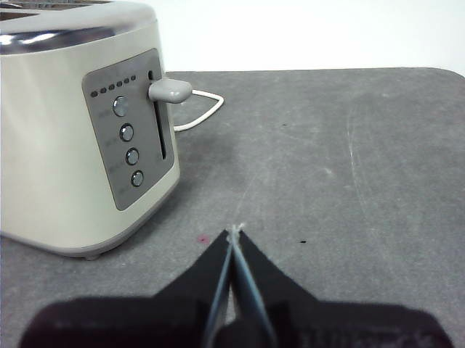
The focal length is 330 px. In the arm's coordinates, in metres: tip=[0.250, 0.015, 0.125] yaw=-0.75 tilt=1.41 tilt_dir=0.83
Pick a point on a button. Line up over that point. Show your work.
Button: at (120, 106)
Going straight down, the gripper lands: below the image
Gap right in the image ≈ -0.085 m
Gap up in the image ≈ 0.125 m
Image right, in the arm's axes = (cos(yaw), sin(yaw)) = (cos(-0.75), sin(-0.75)) = (0.732, -0.682)
Image up, in the arm's axes = (-sin(yaw), cos(yaw)) = (0.682, 0.732)
Move = gap right * image right + gap up * image up = -0.085 * (0.732, -0.682) + 0.125 * (0.682, 0.732) = (0.023, 0.149) m
Target = tip + move = (0.250, 0.015) + (0.023, 0.149) = (0.273, 0.164) m
Distance to move = sqrt(0.023^2 + 0.149^2) = 0.151 m
Lined up before moving (within 0.02 m)? 0.151 >= 0.02, so no
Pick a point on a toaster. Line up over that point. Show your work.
Toaster: at (79, 138)
Going straight down, the gripper lands: below the image
Gap right in the image ≈ -0.104 m
Gap up in the image ≈ 0.094 m
Image right, in the arm's axes = (cos(yaw), sin(yaw)) = (cos(-0.75), sin(-0.75)) = (0.732, -0.682)
Image up, in the arm's axes = (-sin(yaw), cos(yaw)) = (0.682, 0.732)
Move = gap right * image right + gap up * image up = -0.104 * (0.732, -0.682) + 0.094 * (0.682, 0.732) = (-0.012, 0.140) m
Target = tip + move = (0.250, 0.015) + (-0.012, 0.140) = (0.238, 0.155) m
Distance to move = sqrt((-0.012)^2 + 0.140^2) = 0.141 m
Lined up before moving (within 0.02 m)? 0.141 >= 0.02, so no
